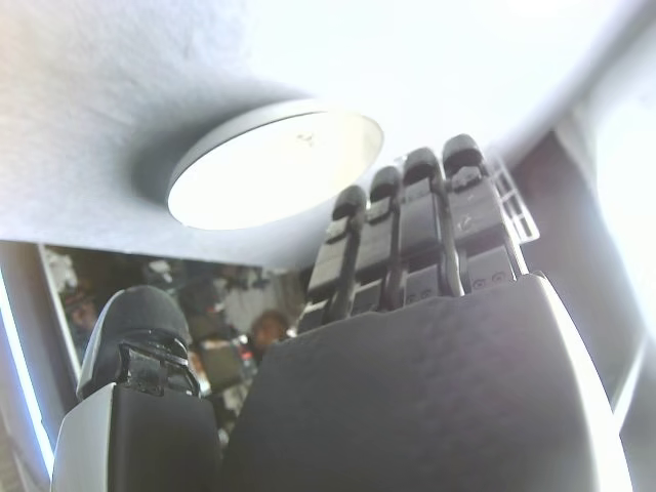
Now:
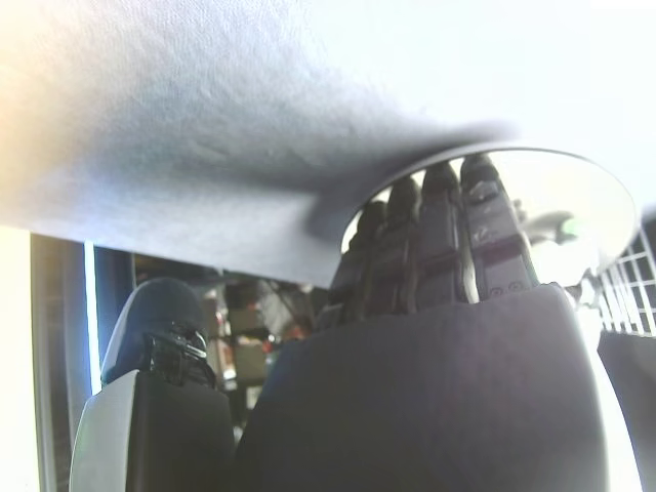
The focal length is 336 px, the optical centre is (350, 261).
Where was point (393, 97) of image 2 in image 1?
[147, 46]
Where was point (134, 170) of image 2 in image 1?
out of view
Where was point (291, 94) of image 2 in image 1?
[52, 55]
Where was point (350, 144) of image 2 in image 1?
[142, 94]
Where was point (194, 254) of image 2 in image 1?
[73, 236]
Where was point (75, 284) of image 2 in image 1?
out of view
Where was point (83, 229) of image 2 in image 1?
out of view
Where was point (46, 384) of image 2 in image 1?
out of view
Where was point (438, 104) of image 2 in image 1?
[196, 47]
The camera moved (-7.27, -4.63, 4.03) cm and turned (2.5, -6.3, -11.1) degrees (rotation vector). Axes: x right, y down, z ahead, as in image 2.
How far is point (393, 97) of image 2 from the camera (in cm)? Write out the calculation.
In image 1: (147, 46)
Lens distortion: small
Without the rotation = (147, 46) rotated by (-2.5, 6.3, 11.1) degrees = (238, 47)
Parallax in x = 238 - 393 = -155 px
Pixels from centre = 238 - 350 = -112 px
Depth = (focal length * move right - pixels from centre * move ahead) / parallax = (336 * (-7.27) - (-112) * 4.03) / (-155) = (-2442.72 - (-451.36)) / (-155) = -1991.36 / (-155) = 12.8 cm
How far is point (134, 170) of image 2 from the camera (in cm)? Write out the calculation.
In image 1: out of view, so can't triangulate
Depth ~ 14.4 cm
